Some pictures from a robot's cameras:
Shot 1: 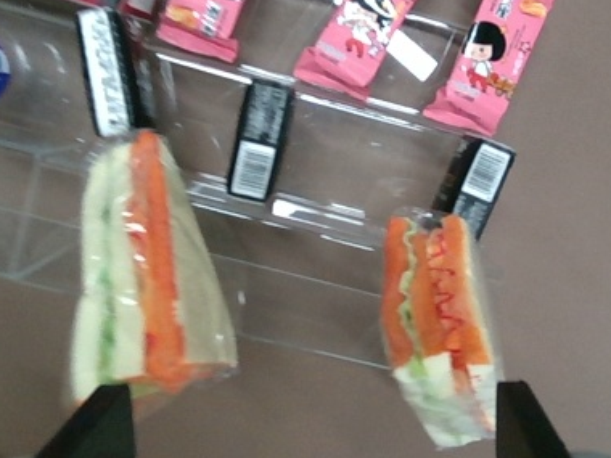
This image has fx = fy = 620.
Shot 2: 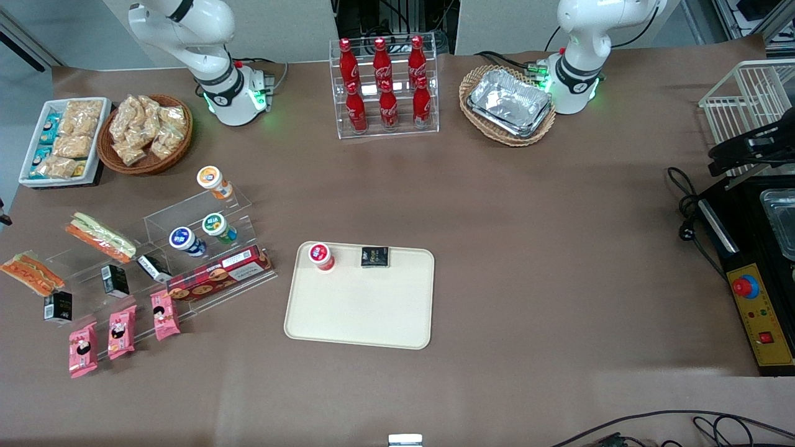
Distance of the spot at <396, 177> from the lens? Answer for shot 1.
approximately 20.2 inches
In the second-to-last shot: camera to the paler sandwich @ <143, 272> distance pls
approximately 12.3 inches
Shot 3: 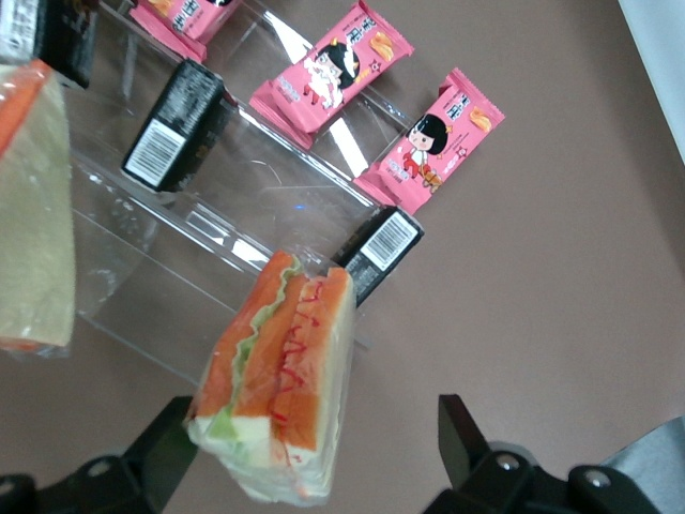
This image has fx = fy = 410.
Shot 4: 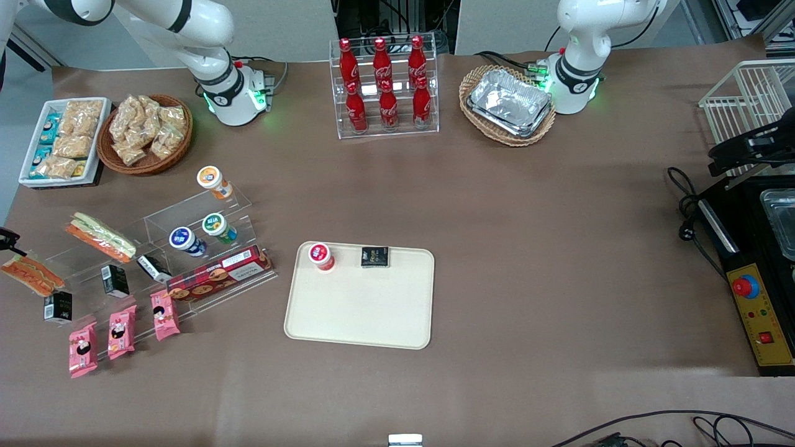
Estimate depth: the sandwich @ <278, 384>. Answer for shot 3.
approximately 6.1 inches
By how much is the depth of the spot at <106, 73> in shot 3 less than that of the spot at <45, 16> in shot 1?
5.4 inches
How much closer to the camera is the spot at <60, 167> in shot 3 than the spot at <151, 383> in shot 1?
3.5 inches
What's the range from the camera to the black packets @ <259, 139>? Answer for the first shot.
approximately 14.7 inches
